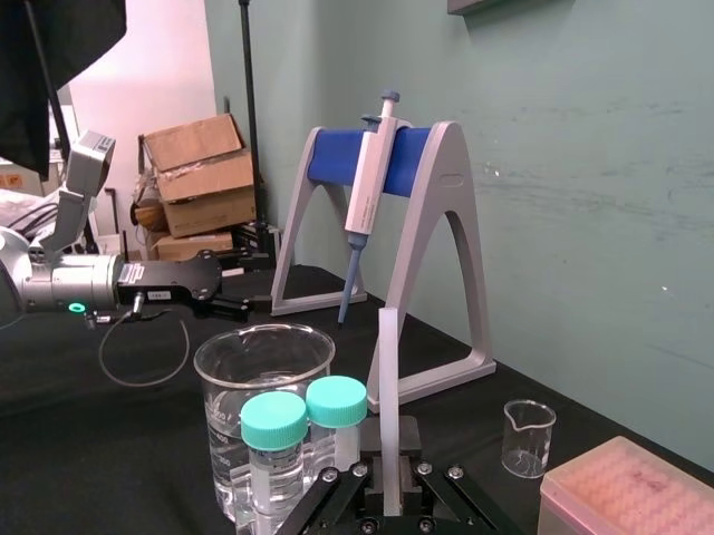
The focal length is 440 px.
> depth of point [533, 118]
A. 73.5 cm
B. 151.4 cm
A
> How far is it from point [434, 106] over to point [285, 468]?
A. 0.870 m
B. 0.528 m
A
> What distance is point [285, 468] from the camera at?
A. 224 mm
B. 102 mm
A
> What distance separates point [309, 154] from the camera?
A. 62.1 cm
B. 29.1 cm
A
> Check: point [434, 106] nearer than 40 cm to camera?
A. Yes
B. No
B
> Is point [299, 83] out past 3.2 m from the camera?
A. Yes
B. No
B
